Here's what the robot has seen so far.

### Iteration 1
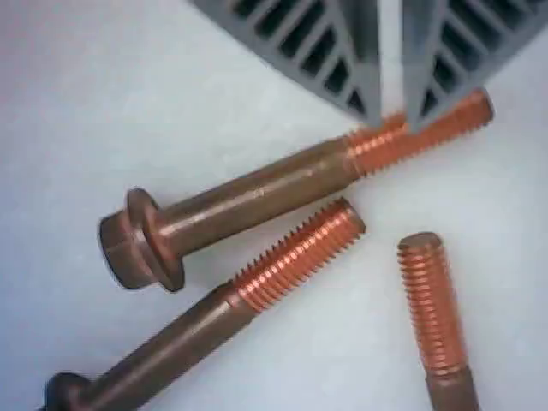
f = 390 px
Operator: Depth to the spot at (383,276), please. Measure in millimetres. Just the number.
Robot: 164
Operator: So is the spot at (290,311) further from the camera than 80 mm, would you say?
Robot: Yes

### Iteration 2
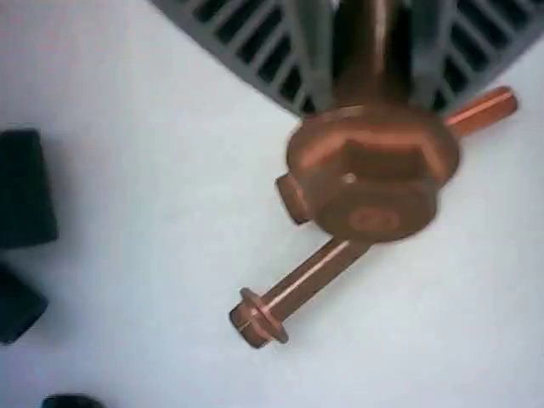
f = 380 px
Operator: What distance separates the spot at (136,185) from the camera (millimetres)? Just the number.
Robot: 261

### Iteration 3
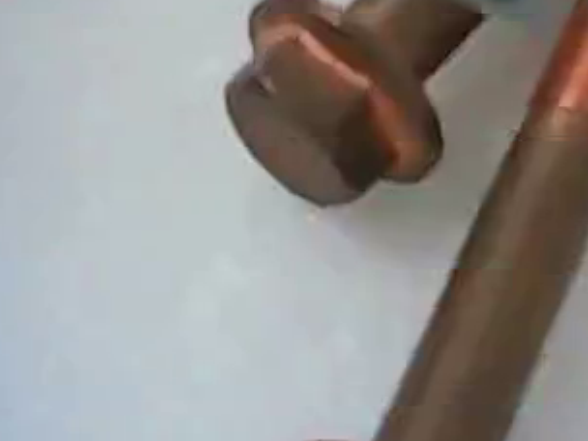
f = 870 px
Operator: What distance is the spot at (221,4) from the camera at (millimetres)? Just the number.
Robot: 175
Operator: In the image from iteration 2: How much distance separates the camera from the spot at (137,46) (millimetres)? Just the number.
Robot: 269

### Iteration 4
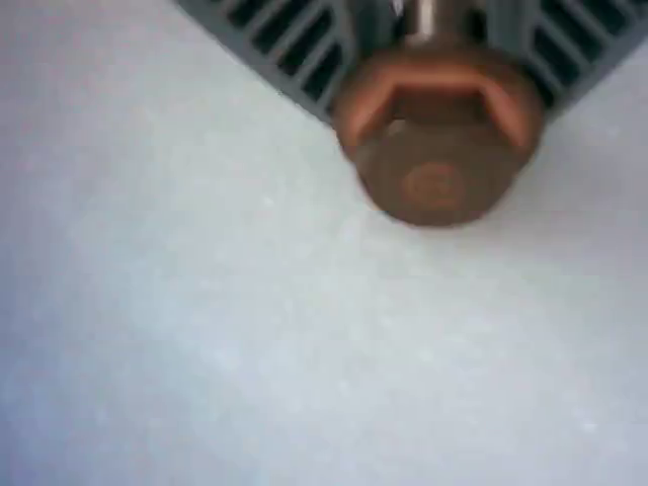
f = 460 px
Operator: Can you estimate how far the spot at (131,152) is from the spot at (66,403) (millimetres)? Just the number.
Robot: 104
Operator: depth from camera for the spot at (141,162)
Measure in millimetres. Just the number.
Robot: 119
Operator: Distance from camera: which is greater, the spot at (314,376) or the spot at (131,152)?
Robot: spot at (314,376)

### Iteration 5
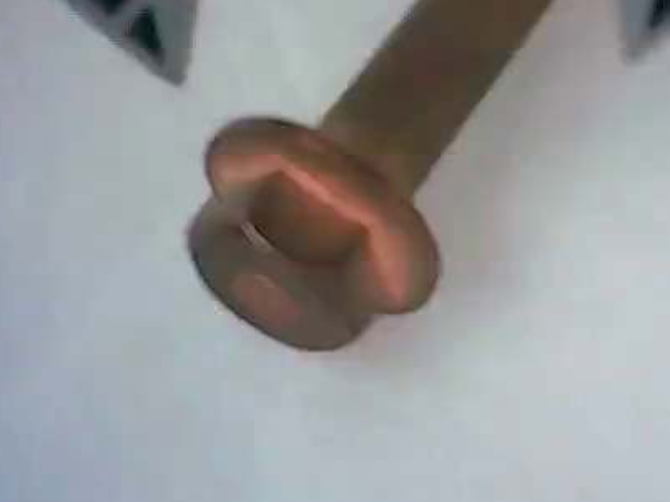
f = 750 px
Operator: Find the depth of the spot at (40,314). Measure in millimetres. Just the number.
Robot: 182
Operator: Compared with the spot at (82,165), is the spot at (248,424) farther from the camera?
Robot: Yes

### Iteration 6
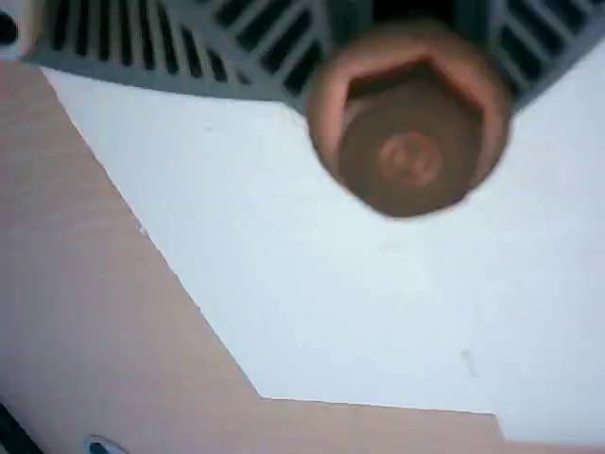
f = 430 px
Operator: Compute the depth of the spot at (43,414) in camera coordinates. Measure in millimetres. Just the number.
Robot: 163
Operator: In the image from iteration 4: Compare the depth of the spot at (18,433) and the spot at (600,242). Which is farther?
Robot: spot at (18,433)
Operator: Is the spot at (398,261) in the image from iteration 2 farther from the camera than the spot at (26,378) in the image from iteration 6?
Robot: Yes
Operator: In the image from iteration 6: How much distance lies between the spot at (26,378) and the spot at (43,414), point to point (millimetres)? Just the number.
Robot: 16
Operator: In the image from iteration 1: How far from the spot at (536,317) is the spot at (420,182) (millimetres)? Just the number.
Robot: 70
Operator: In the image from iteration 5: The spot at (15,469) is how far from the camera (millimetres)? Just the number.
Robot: 204
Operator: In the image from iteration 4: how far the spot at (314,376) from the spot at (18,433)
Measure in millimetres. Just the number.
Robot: 114
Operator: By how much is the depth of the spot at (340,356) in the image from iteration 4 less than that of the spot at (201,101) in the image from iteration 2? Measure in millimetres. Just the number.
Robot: 101
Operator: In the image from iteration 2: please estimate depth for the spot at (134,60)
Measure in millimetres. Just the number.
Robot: 269
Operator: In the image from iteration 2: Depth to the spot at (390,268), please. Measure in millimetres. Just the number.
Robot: 253
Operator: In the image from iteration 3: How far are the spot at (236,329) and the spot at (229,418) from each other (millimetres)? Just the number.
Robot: 27
